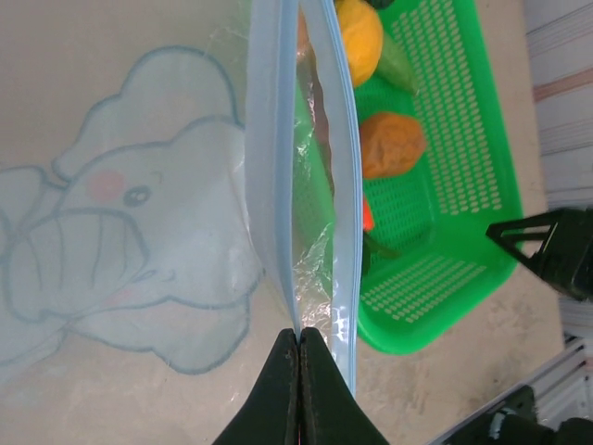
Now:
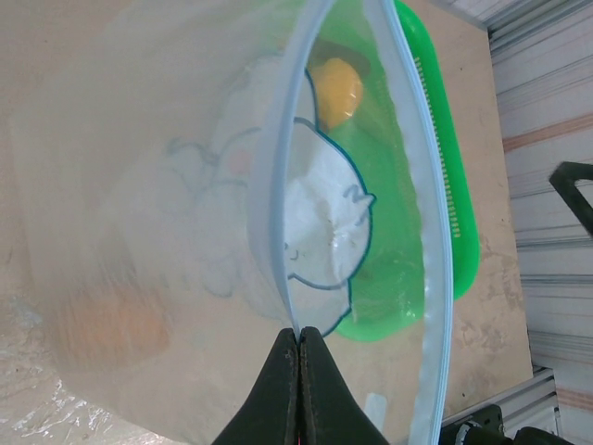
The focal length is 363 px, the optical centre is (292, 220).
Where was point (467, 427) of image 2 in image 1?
[502, 416]
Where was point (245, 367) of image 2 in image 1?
hidden
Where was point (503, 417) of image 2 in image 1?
[535, 397]
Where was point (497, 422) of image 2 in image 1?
[529, 404]
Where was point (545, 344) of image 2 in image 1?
[577, 313]
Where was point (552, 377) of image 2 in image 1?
[582, 347]
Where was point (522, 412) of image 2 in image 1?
[553, 387]
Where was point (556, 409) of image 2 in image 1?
[586, 378]
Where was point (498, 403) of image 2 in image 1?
[530, 383]
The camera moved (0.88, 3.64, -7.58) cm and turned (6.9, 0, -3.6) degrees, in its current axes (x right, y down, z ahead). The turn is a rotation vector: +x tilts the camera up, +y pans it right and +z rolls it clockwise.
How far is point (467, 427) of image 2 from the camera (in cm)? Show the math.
Match in image 1: (502, 416)
Lens distortion: small
Without the rotation = (502, 416) rotated by (-6.9, 0, 3.6) degrees = (504, 491)
Disparity in y = 491 - 427 = 64 px
Pixels from centre = 491 - 220 = 271 px
Depth = (focal length * move down - pixels from centre * move ahead) / disparity = (363 * 3.64 - 271 * (-7.58)) / 64 = (1321.32 - (-2054.18)) / 64 = 3375.5 / 64 = 52.7 cm
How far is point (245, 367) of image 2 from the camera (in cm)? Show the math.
Match in image 1: hidden, so can't triangulate
Estimated depth ~ 36.8 cm
